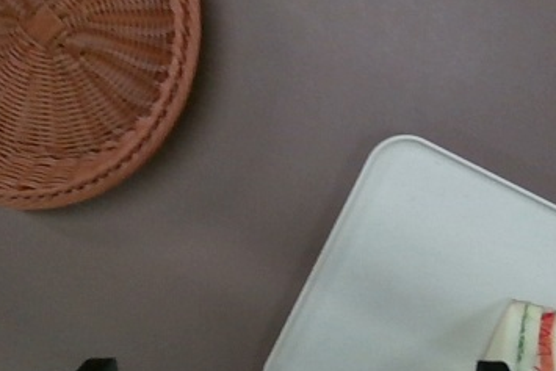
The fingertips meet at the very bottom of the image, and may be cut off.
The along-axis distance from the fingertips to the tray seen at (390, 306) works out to 34.0 cm.
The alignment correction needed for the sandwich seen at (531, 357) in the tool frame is 16.0 cm right and 14.4 cm down.
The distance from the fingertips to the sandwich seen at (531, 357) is 36.6 cm.
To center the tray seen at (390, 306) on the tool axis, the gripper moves 5.1 cm right and 11.8 cm down.
